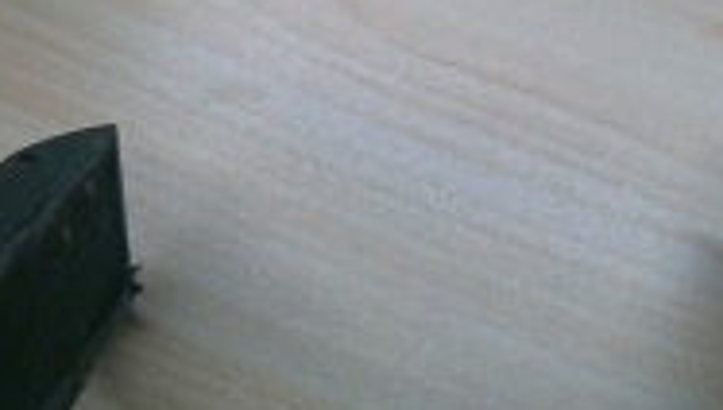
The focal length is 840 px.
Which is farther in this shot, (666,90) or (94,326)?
(666,90)

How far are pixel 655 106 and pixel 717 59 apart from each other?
13mm

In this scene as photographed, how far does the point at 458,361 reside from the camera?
0.330 ft

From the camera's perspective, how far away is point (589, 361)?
10.0 cm

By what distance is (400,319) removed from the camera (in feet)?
0.337

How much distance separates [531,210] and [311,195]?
28mm

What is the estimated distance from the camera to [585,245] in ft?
0.347

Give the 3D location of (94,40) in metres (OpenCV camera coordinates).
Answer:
(-0.038, -0.024, 0.120)

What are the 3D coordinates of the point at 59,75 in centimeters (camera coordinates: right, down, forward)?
(-4.2, -1.8, 11.8)

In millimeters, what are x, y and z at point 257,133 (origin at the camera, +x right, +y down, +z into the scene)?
(-14, -10, 113)

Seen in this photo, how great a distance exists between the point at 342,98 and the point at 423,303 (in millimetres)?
31

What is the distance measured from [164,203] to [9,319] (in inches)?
1.76

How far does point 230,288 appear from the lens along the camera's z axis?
0.344ft

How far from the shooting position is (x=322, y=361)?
101 mm

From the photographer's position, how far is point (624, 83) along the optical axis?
11.5 cm

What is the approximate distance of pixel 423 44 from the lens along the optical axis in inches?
4.67

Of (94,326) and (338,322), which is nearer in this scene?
(94,326)

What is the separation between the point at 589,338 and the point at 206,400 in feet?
0.148

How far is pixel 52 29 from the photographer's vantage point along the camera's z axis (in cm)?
12.1
